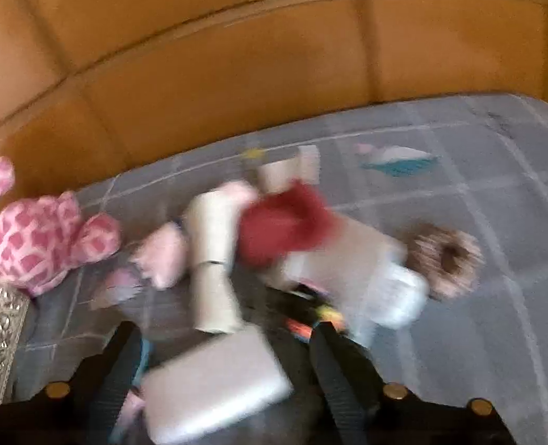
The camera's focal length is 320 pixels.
Please compute the straight-line distance between the brown scrunchie near (447, 262) and the foam block near (217, 393).
[A] 18.8 cm
[B] 40.5 cm
A
Please compute the straight-line distance between pixel (88, 30) and pixel (178, 140).
[A] 20.9 cm
[B] 10.8 cm
A
Please compute the straight-line distance between pixel (260, 42) and pixel (0, 44).
[A] 57.8 cm
[B] 22.9 cm
[C] 36.4 cm
[D] 14.4 cm
C
Please compute the straight-line distance between pixel (44, 200) and pixel (171, 357).
[A] 21.7 cm
[B] 66.5 cm
[C] 12.4 cm
[D] 38.0 cm
A
The foam block near (217, 393) and the brown scrunchie near (447, 262): which one is nearer to the camera?
[A] the brown scrunchie
[B] the foam block
B
pixel (260, 42) vs pixel (178, 140), which is further away
[A] pixel (178, 140)
[B] pixel (260, 42)
A
Is pixel (171, 357) in front of pixel (88, 30), as seen from the camera?
[A] No
[B] Yes
B
Tell me the distance between the camera and pixel (0, 44).
[A] 16.0 cm
[B] 46.1 cm
[C] 78.1 cm
[D] 27.2 cm
D
